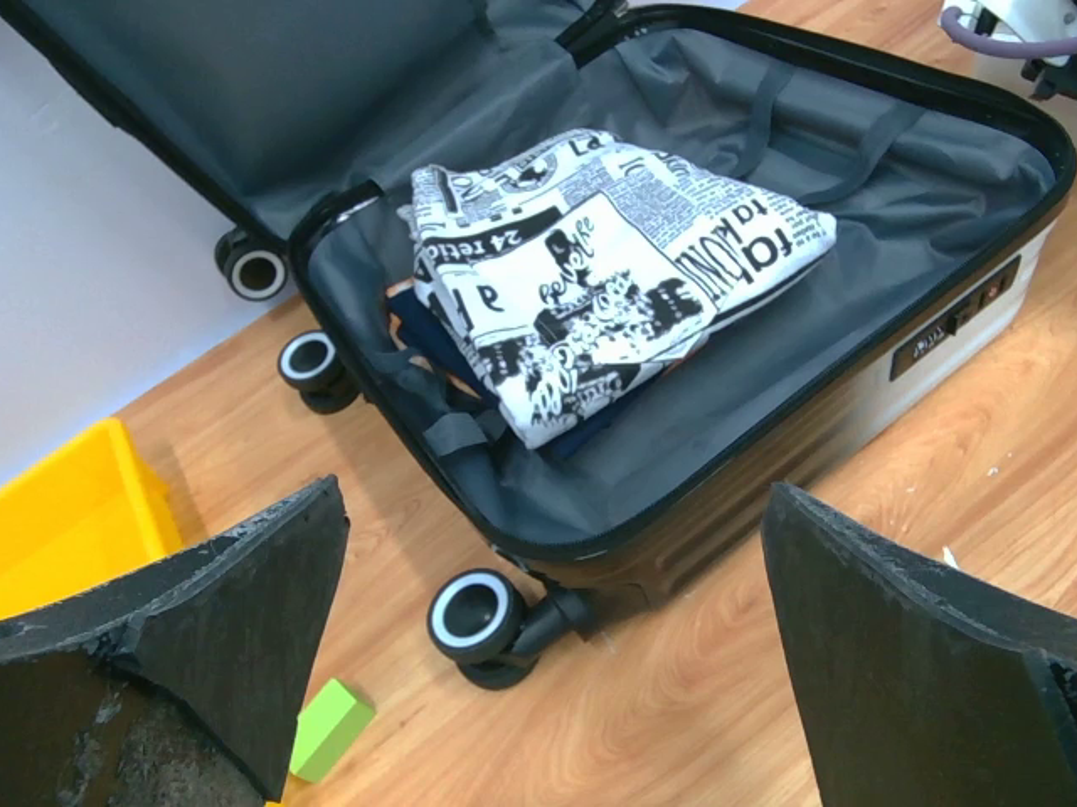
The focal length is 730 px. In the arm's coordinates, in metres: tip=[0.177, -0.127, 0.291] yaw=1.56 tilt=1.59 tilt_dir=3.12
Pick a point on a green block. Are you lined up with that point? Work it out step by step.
Green block: pixel (330, 725)
Going straight down, the gripper lands at: (723, 799)
Gap right in the picture ≈ -0.212 m
Gap up in the picture ≈ 0.045 m
Picture right, in the arm's axes = (cos(yaw), sin(yaw)) = (cos(1.56), sin(1.56)) = (0.011, 1.000)
Picture up, in the arm's axes = (-sin(yaw), cos(yaw)) = (-1.000, 0.011)
Move = gap right × picture right + gap up × picture up = -0.212 × (0.011, 1.000) + 0.045 × (-1.000, 0.011) = (-0.047, -0.212) m
Goal = tip + move = (0.177, -0.127) + (-0.047, -0.212) = (0.130, -0.339) m
Distance to move = √((-0.047)² + (-0.212)²) = 0.217 m
Lined up (within 0.02 m)? 0.217 ≥ 0.02, so no
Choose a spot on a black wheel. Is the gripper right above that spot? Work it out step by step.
Black wheel: pixel (477, 614)
Going straight down, the gripper lands at: (723, 799)
Gap right in the picture ≈ -0.119 m
Gap up in the picture ≈ 0.092 m
Picture right, in the arm's axes = (cos(yaw), sin(yaw)) = (cos(1.56), sin(1.56)) = (0.011, 1.000)
Picture up, in the arm's axes = (-sin(yaw), cos(yaw)) = (-1.000, 0.011)
Move = gap right × picture right + gap up × picture up = -0.119 × (0.011, 1.000) + 0.092 × (-1.000, 0.011) = (-0.093, -0.118) m
Goal = tip + move = (0.177, -0.127) + (-0.093, -0.118) = (0.084, -0.245) m
Distance to move = √((-0.093)² + (-0.118)²) = 0.150 m
Lined up (within 0.02 m)? 0.150 ≥ 0.02, so no
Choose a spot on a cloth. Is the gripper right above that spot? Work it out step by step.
Cloth: pixel (591, 271)
Going straight down, the gripper lands at: (723, 799)
Gap right in the picture ≈ -0.032 m
Gap up in the picture ≈ 0.295 m
Picture right, in the arm's axes = (cos(yaw), sin(yaw)) = (cos(1.56), sin(1.56)) = (0.011, 1.000)
Picture up, in the arm's axes = (-sin(yaw), cos(yaw)) = (-1.000, 0.011)
Move = gap right × picture right + gap up × picture up = -0.032 × (0.011, 1.000) + 0.295 × (-1.000, 0.011) = (-0.295, -0.029) m
Goal = tip + move = (0.177, -0.127) + (-0.295, -0.029) = (-0.118, -0.156) m
Distance to move = √((-0.295)² + (-0.029)²) = 0.296 m
Lined up (within 0.02 m)? 0.296 ≥ 0.02, so no
